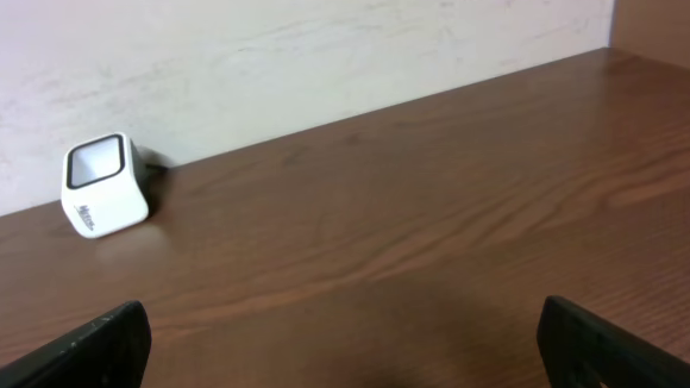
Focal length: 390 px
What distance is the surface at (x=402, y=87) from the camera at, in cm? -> approximately 60 centimetres
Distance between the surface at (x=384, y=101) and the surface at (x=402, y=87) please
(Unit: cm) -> approximately 3 centimetres
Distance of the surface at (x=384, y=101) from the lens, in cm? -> approximately 61 centimetres
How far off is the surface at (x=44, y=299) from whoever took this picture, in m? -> approximately 0.39 metres
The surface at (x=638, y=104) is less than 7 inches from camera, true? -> no
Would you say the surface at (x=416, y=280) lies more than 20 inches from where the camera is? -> no
